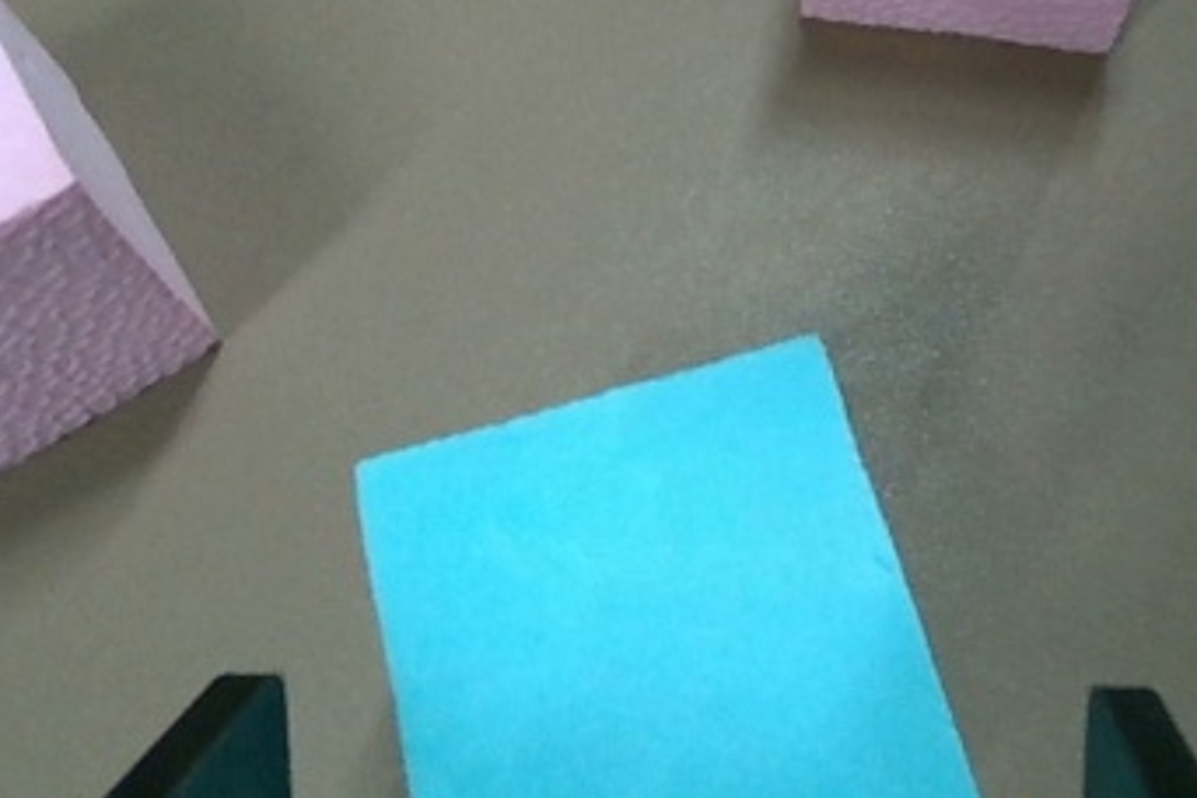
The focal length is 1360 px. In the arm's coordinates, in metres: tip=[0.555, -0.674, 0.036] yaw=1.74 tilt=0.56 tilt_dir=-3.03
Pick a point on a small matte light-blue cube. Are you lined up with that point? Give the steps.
Small matte light-blue cube: at (666, 670)
Spot straight below the gripper: (688, 755)
Offset right in the picture ≈ -0.002 m
Offset up in the picture ≈ 0.006 m
Picture right, in the arm's axes = (cos(yaw), sin(yaw)) = (cos(1.74), sin(1.74)) = (-0.168, 0.986)
Picture up, in the arm's axes = (-sin(yaw), cos(yaw)) = (-0.986, -0.168)
Move = offset right × picture right + offset up × picture up = -0.002 × (-0.168, 0.986) + 0.006 × (-0.986, -0.168) = (-0.006, -0.003) m
Target = tip + move = (0.555, -0.674) + (-0.006, -0.003) = (0.549, -0.677) m
Length of the move = √((-0.006)² + (-0.003)²) = 0.007 m
Lined up (within 0.02 m)? 0.007 < 0.02, so yes
